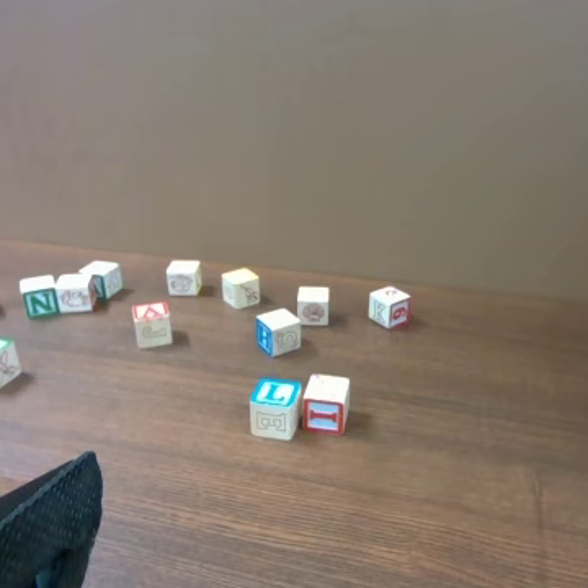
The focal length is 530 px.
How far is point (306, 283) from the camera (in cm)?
61.8
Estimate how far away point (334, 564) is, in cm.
29.1
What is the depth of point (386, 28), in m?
0.522
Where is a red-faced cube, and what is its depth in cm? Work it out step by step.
Position in the image: (324, 415)
Edges: (322, 432), (329, 375)
Span in the image = √((329 - 322)² + (432 - 375)²) = 57 px
Real span ≈ 4.1 cm
Distance from the camera = focal length × real span / span in the image = 530 × 4.1 / 57 = 38.1 cm
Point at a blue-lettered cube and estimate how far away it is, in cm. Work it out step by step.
Position in the image: (276, 392)
Edges: (271, 438), (278, 380)
Span in the image = √((278 - 271)² + (438 - 380)²) = 58 px
Real span ≈ 4.1 cm
Distance from the camera = focal length × real span / span in the image = 530 × 4.1 / 58 = 37.5 cm
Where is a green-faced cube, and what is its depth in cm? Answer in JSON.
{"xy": [38, 286], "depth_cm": 51.5}
